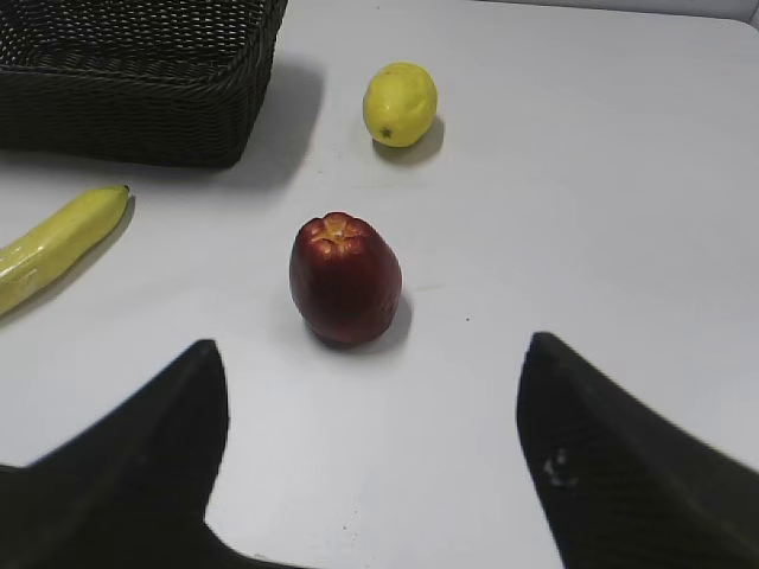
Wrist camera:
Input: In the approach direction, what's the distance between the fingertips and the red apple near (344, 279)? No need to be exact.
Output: around 8in
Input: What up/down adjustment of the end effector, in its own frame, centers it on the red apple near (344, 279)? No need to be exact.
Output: down: 3in
